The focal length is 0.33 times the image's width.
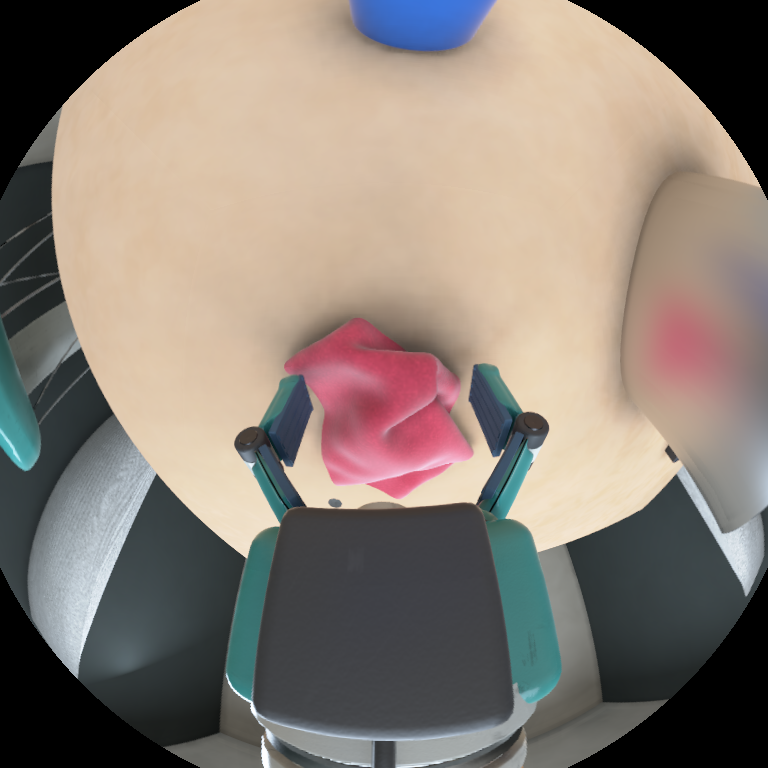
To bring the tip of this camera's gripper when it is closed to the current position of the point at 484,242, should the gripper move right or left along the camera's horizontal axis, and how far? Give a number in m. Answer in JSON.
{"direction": "right", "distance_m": 0.050}

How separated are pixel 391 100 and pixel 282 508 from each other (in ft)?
0.600

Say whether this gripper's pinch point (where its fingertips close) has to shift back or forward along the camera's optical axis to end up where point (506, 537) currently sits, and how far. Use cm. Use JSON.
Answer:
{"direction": "back", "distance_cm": 9.1}

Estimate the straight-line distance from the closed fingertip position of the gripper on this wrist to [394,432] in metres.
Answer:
0.028

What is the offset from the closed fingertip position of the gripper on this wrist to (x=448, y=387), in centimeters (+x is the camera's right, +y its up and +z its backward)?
(3.5, 0.1, -1.2)

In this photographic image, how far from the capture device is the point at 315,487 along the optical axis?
235 millimetres

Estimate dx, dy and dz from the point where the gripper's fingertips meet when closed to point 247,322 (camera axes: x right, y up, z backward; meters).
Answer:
(-0.085, 0.040, -0.001)

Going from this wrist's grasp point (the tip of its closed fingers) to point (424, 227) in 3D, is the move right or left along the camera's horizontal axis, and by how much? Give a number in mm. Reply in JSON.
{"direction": "right", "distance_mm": 17}

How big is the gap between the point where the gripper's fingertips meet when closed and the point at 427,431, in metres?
0.043

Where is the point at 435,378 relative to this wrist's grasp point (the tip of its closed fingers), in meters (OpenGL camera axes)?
(0.022, 0.006, 0.014)

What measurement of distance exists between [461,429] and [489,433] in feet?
0.265

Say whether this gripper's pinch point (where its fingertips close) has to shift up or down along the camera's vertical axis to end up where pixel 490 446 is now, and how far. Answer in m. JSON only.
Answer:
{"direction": "down", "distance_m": 0.026}

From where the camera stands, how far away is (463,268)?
4.80 inches

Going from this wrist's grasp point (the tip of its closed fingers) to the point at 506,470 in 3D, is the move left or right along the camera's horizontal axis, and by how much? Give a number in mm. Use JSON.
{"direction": "right", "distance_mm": 38}

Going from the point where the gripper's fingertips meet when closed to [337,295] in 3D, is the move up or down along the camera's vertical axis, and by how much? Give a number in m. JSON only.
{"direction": "up", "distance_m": 0.051}

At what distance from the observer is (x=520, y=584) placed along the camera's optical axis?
36 millimetres

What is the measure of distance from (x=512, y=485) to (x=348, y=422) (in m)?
0.098

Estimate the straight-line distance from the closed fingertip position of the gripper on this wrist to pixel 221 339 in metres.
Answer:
0.114

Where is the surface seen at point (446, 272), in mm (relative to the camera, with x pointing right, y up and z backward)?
(33, 59, -124)

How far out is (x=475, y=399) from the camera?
128 mm
